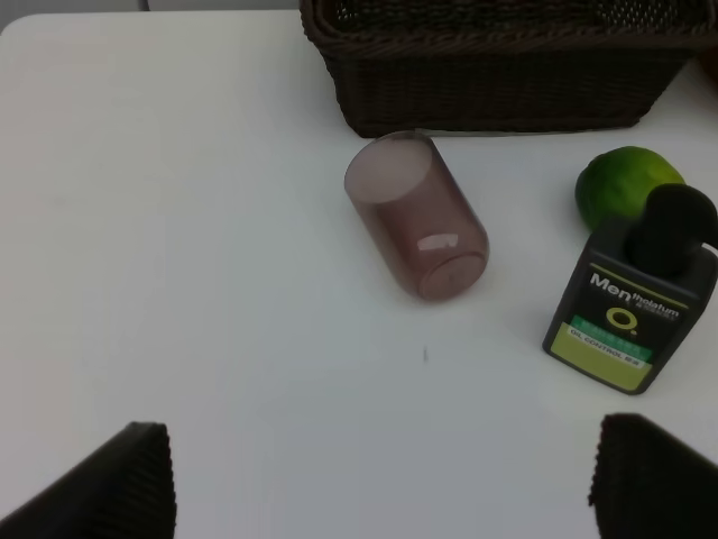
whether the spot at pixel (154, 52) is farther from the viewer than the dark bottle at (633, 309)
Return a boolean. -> true
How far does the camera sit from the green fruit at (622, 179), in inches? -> 17.4 in or so.
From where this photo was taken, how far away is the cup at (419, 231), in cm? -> Close to 40.4 cm.
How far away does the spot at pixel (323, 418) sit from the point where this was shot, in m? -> The camera is 0.395 m from the spot at pixel (323, 418).
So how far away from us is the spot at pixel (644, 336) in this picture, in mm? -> About 353 mm from the camera.
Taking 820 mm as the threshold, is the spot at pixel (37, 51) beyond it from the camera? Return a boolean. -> false
